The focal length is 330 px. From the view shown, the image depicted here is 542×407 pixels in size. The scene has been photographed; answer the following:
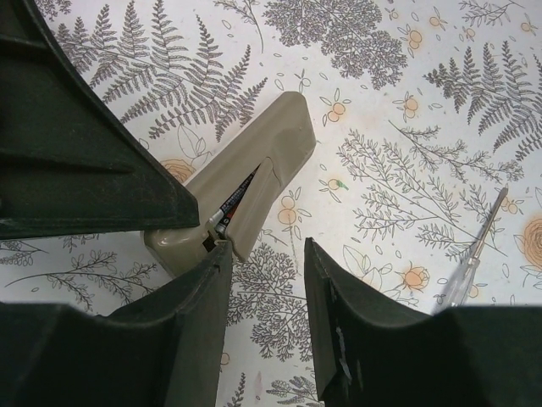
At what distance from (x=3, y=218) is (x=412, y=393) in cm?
11.6

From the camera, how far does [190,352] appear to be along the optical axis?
0.072 m

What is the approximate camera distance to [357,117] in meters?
0.251

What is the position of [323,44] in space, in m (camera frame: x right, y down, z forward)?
(0.041, -0.125, 0.255)

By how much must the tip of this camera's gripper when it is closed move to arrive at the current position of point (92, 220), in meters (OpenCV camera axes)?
(-0.062, -0.014, -0.031)

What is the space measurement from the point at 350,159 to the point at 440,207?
7.9 centimetres

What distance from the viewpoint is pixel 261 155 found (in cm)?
17.7

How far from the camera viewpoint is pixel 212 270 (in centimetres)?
10.7

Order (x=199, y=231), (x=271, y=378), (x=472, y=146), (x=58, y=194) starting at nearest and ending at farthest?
(x=58, y=194)
(x=199, y=231)
(x=271, y=378)
(x=472, y=146)

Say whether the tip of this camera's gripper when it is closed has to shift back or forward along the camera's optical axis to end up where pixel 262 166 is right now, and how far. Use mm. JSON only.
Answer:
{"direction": "forward", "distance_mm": 28}

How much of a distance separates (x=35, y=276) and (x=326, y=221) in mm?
190

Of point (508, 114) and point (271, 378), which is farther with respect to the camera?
point (508, 114)

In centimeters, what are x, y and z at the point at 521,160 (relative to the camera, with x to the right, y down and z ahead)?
(20.4, -3.8, 26.8)

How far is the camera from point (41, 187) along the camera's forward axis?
0.111m

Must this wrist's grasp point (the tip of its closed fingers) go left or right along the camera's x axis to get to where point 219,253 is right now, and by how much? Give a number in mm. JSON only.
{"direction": "left", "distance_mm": 18}

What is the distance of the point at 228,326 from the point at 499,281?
0.206 metres

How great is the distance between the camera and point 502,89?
0.275m

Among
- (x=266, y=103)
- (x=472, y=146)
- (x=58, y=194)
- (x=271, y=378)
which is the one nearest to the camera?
(x=58, y=194)

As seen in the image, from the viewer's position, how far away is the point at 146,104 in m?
0.228

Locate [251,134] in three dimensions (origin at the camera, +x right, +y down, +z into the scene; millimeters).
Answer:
(-10, -39, 177)

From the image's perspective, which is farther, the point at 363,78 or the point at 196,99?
the point at 363,78

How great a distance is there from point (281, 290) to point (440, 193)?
14.2 cm

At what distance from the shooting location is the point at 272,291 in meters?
0.223

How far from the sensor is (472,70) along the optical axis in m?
0.273

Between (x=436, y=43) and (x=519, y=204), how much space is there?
147 mm

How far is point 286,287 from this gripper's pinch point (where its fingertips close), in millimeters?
85
